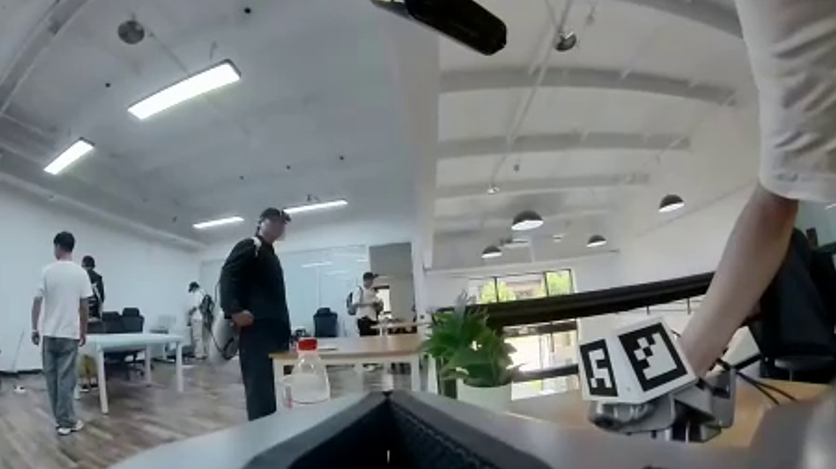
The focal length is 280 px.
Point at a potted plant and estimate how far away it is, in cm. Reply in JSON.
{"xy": [471, 343], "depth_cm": 53.7}
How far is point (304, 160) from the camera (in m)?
4.719
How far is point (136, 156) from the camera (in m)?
3.553
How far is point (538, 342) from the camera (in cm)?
749.5
